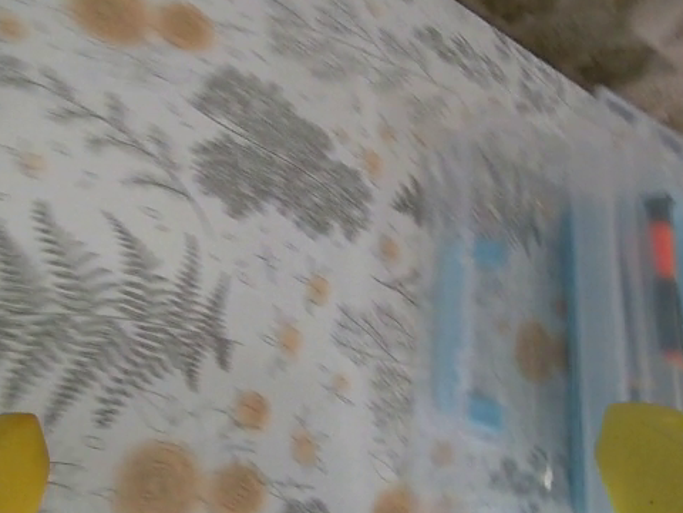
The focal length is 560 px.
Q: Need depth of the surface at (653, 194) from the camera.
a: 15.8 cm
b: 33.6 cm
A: b
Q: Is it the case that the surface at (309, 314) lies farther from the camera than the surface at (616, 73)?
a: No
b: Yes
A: a
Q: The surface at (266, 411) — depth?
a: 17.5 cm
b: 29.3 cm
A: b
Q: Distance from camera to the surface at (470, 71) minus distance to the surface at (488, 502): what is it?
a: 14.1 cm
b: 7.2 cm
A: b
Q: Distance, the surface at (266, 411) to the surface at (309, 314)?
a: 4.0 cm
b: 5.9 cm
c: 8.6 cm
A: b
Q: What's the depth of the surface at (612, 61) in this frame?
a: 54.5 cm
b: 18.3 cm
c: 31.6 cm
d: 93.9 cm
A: a
